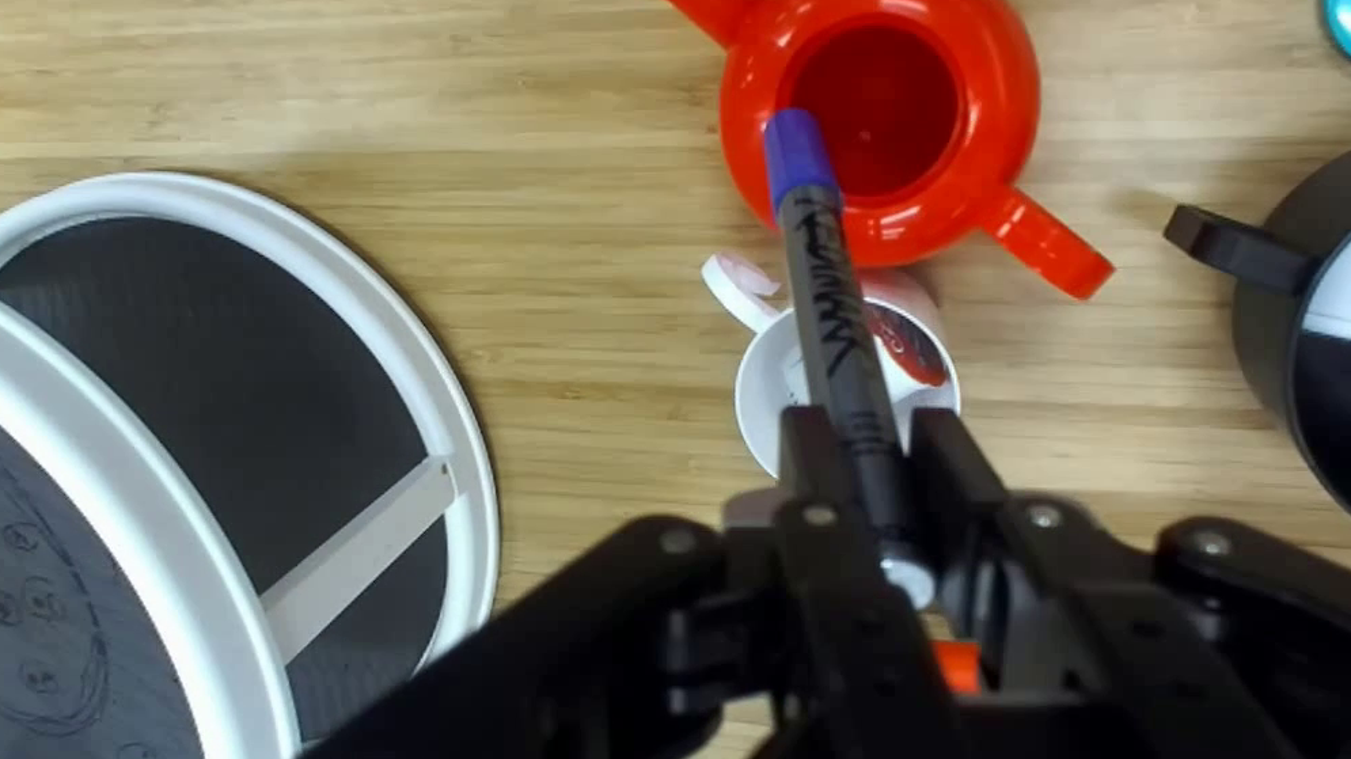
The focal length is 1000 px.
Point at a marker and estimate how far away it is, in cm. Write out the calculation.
Location: (833, 295)
Edge pixels: (806, 370), (876, 353)
Span in the image = √((876 - 806)² + (370 - 353)²) = 72 px
Real span ≈ 1.3 cm
Depth = focal length × real span / span in the image = 1000 × 1.3 / 72 = 18.1 cm
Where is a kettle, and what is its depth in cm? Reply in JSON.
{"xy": [990, 120], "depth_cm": 28.7}
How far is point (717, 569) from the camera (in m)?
0.117
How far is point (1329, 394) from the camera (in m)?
0.353
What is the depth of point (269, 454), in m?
0.471
